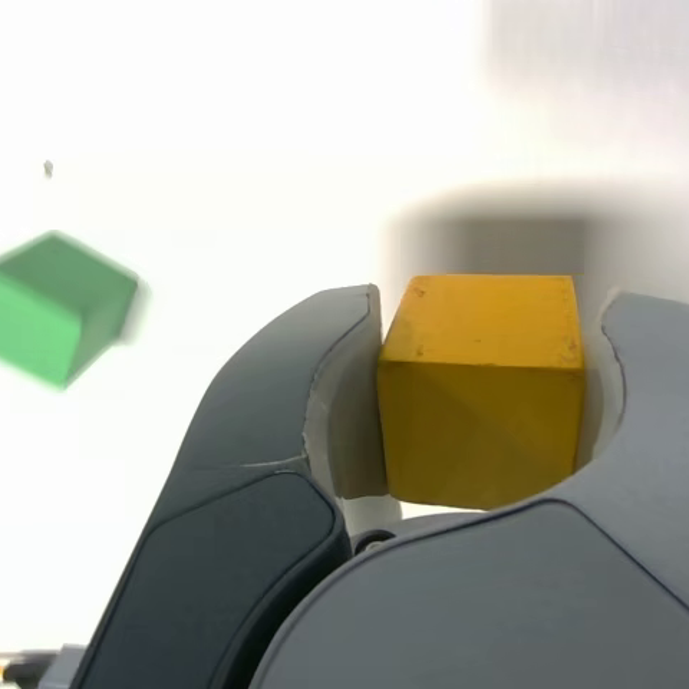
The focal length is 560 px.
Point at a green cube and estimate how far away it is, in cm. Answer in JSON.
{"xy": [50, 302], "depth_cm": 20.4}
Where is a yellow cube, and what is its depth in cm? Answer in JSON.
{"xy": [481, 369], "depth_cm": 10.4}
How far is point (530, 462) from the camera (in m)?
0.11
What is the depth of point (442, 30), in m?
0.17
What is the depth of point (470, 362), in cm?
10.4
